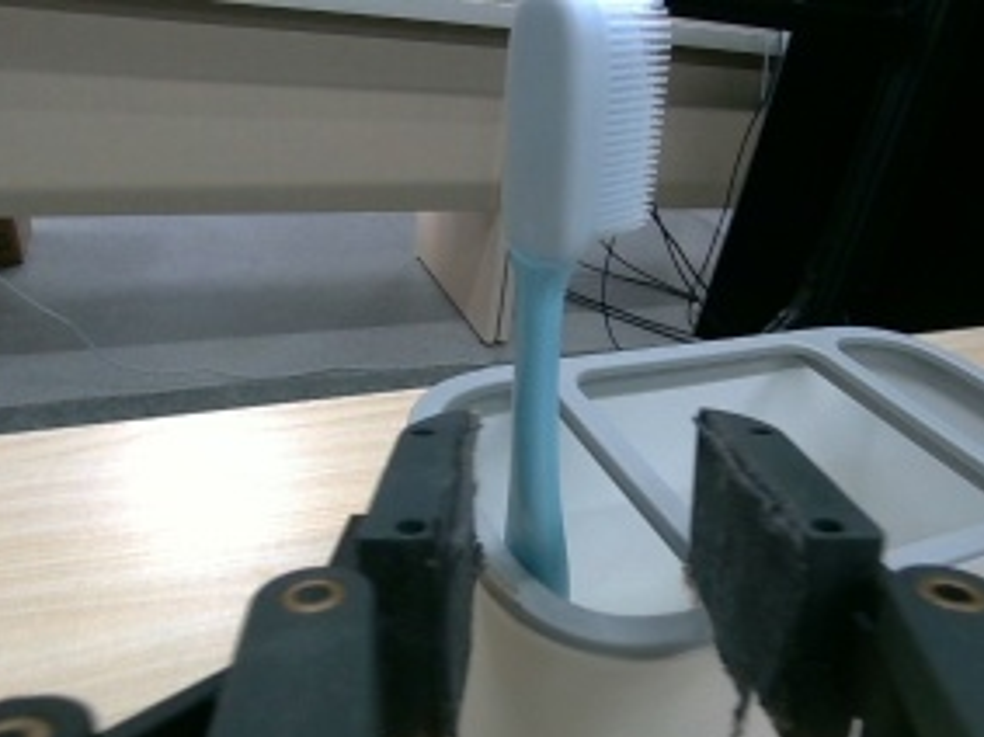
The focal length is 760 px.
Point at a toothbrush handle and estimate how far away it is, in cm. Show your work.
Position in the image: (533, 519)
Opposite edges: (537, 262), (537, 578)
Apparent size = 578 - 262 = 316 px
Actual size ≈ 4.4 cm
Distance = focal length · actual size / apparent size = 760 · 4.4 / 316 = 10.6 cm
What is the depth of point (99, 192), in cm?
130.5
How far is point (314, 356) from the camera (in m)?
1.685
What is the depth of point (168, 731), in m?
0.063
